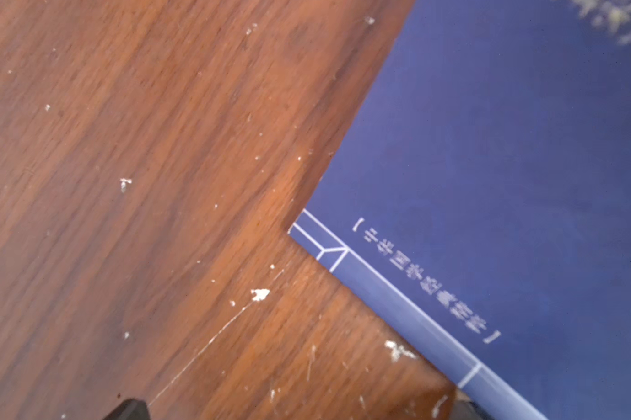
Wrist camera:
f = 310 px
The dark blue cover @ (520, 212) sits 3.1 in from the gripper's fingertips.
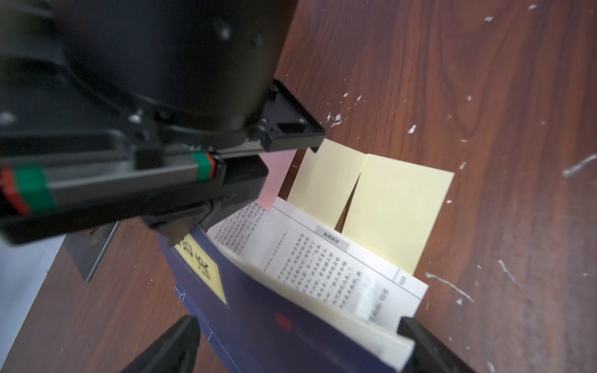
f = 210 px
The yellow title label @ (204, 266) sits 2.1 in from the gripper's fingertips.
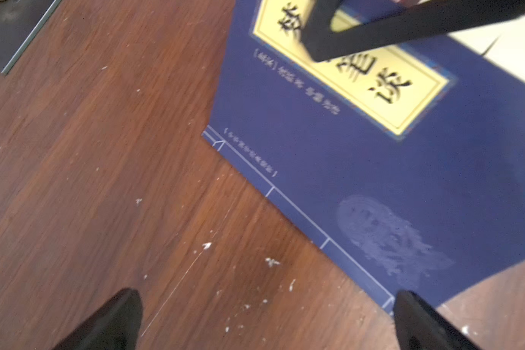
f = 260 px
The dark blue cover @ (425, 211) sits 3.5 in from the gripper's fingertips.
